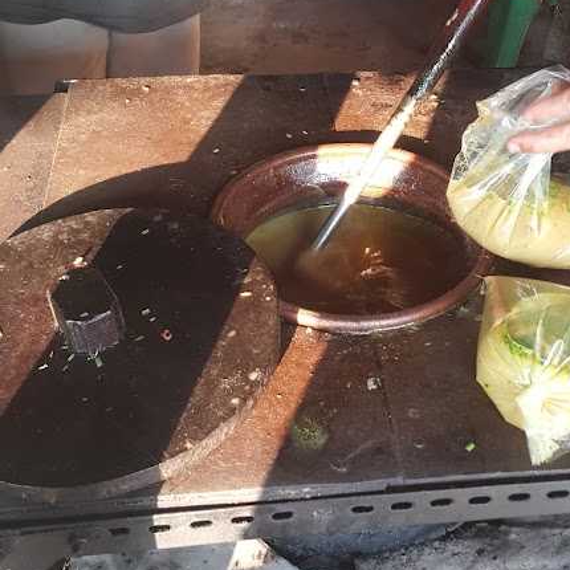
Query: Which has more distance from the camera: pixel (55, 383) or the pot of broth at (363, 249)?
A) the pot of broth at (363, 249)
B) pixel (55, 383)
Result: A)
Query: Which is the more distant of pixel (534, 125) and pixel (516, 569)?
A) pixel (534, 125)
B) pixel (516, 569)
Result: B)
Query: The clay pot at (329, 184) vs pixel (191, 390): is the first one farther from the camera?
A) Yes
B) No
Result: A)
Query: How far is the plastic bag of food at (525, 190) from me, looking through this camera?
A) 1.0 feet
B) 4.4 feet
C) 0.5 feet
D) 2.1 feet
Result: B)
Query: Depth of the ladle handle at (448, 47) from the viewer?
A) 1.3 feet
B) 2.4 feet
C) 4.7 feet
Result: C)
